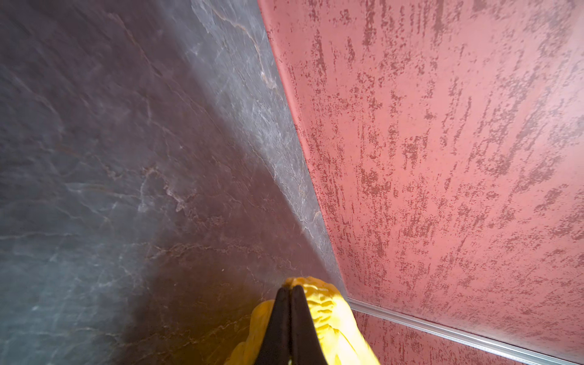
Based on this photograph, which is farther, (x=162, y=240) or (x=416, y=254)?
(x=416, y=254)

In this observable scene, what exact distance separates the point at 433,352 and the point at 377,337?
19.4 cm

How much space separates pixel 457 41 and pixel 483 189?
0.712 ft

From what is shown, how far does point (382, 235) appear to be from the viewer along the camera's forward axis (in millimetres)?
496

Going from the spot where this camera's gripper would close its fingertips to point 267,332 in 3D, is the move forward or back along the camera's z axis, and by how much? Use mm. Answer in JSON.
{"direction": "back", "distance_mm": 26}

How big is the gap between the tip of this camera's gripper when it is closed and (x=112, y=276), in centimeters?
10.3

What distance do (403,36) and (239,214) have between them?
25.4cm

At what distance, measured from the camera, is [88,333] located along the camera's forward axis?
0.355 feet

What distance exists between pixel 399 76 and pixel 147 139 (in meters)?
0.274

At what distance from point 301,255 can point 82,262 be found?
1.018ft

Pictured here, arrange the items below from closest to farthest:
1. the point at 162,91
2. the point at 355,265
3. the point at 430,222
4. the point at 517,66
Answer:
1. the point at 162,91
2. the point at 517,66
3. the point at 430,222
4. the point at 355,265

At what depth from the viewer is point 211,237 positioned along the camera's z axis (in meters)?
0.181

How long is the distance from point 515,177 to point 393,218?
0.639 feet

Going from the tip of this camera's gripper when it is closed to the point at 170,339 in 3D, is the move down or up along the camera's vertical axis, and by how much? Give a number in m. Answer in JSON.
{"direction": "down", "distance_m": 0.058}

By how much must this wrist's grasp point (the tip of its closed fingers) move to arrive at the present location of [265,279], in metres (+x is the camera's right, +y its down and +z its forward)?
(-0.031, 0.069, 0.173)

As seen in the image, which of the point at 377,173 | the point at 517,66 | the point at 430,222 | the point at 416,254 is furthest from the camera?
the point at 416,254

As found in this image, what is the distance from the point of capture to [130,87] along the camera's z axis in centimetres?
12.1

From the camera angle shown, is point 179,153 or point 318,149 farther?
point 318,149

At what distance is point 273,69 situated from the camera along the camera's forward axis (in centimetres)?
26.0

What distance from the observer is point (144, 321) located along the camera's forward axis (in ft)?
0.438

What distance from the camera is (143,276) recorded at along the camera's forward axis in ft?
0.432

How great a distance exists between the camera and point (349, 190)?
16.91 inches

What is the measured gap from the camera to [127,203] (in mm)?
122

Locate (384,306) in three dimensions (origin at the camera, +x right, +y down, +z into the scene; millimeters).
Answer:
(399, 495, 862)

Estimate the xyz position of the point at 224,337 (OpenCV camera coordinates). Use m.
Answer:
(-0.064, 0.145, 0.202)

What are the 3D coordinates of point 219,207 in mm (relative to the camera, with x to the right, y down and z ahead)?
(-65, 23, 189)

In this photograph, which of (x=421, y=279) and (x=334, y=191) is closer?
(x=334, y=191)
